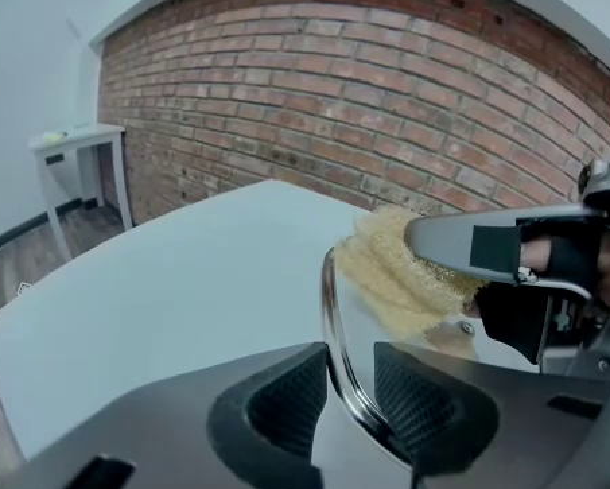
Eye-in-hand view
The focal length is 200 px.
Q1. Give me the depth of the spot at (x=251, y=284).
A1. Around 21.5 cm

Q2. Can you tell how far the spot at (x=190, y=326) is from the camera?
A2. Around 16.1 cm

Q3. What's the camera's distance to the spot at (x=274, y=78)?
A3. Around 53.6 cm

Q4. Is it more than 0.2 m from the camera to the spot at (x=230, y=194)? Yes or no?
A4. Yes

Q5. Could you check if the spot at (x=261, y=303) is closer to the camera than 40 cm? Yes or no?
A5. Yes

